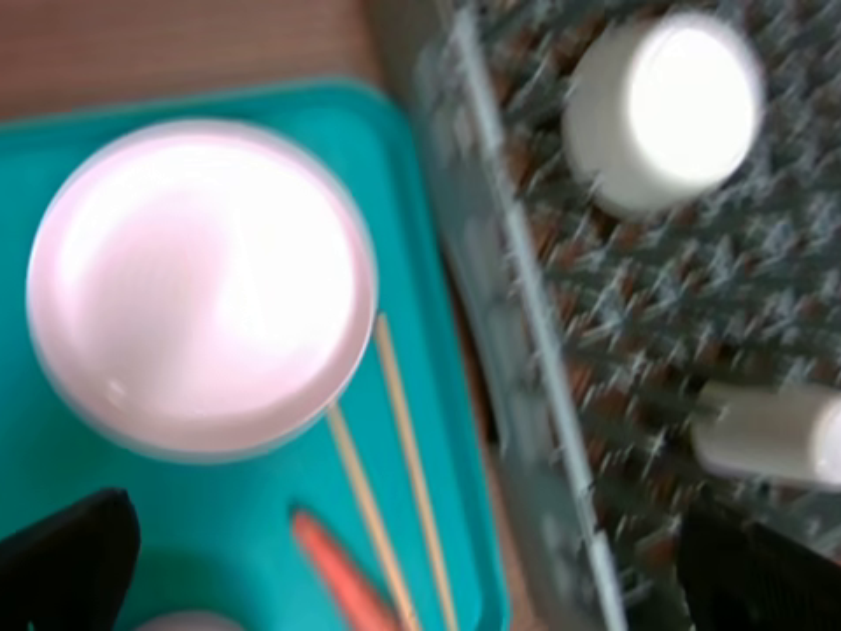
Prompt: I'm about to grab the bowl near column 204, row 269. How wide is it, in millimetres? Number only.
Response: 187

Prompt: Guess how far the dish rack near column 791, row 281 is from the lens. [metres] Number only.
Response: 0.449

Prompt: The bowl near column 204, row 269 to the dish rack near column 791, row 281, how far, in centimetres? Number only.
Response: 43.9

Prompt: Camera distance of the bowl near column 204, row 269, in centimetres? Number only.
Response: 33.3

